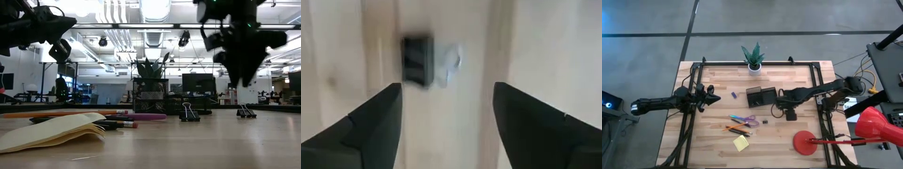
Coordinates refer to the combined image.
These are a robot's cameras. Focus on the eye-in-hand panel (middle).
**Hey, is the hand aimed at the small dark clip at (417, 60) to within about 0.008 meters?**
No

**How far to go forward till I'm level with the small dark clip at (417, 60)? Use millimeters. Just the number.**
58

